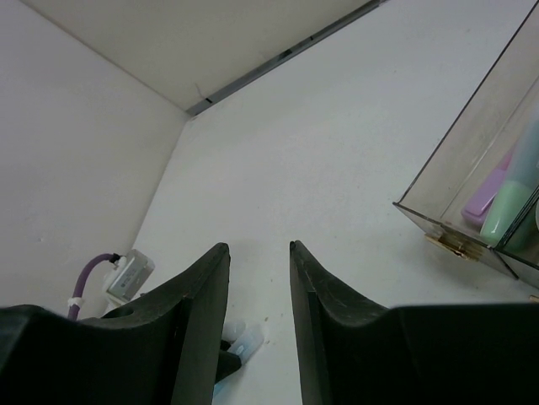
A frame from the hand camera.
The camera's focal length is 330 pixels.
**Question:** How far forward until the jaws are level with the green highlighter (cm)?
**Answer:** about 7.4 cm

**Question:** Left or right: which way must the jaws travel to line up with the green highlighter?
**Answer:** right

